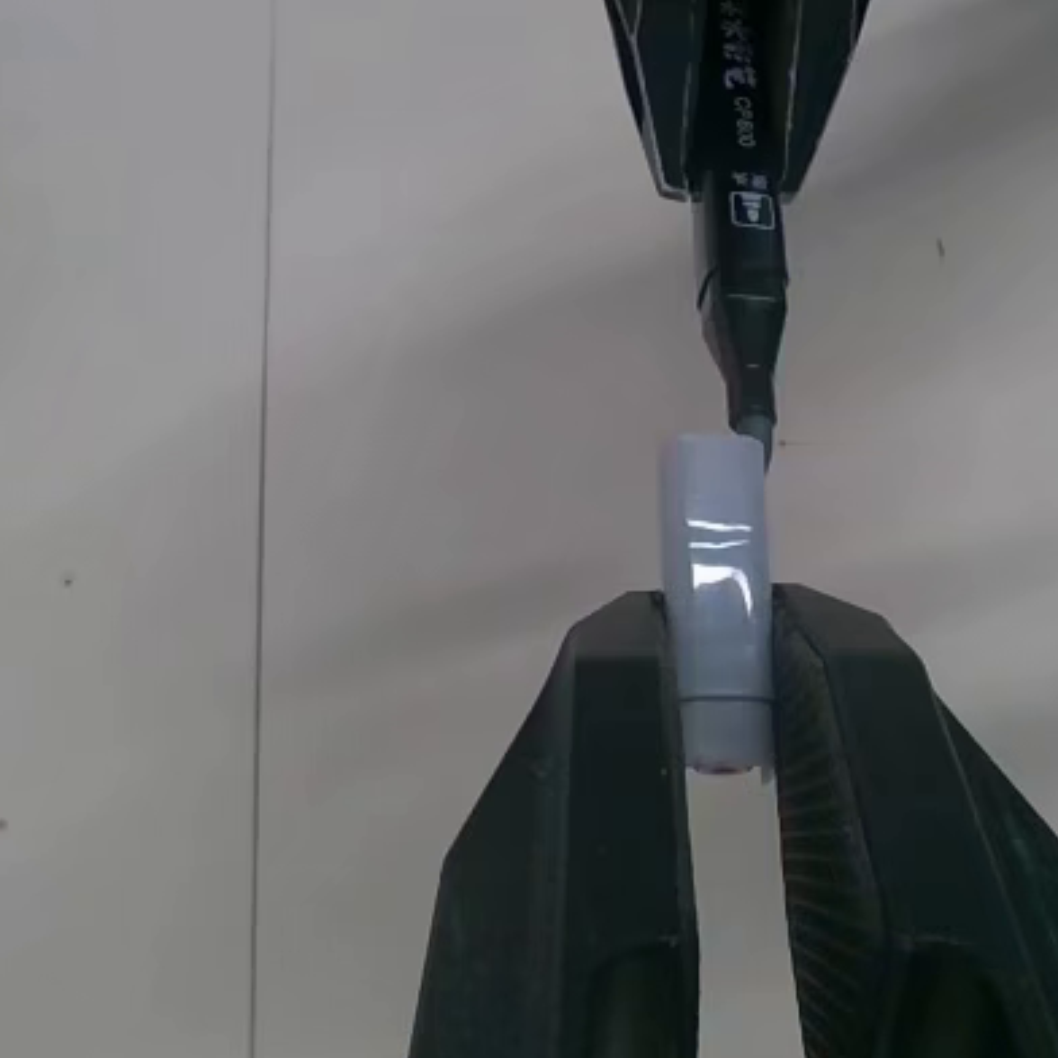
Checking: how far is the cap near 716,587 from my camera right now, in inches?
3.7 in.

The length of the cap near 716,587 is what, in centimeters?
3.1 cm.

